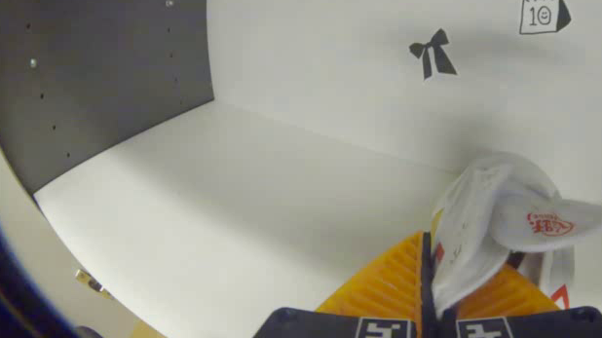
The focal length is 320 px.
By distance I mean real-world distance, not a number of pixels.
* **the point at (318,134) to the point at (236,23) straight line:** 16.3 centimeters
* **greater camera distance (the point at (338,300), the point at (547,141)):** The point at (547,141)
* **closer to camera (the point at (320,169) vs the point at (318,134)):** The point at (320,169)
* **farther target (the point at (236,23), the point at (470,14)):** The point at (236,23)
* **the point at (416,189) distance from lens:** 26.6 centimeters
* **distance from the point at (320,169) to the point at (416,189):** 8.9 centimeters
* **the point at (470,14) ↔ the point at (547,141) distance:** 15.0 centimeters
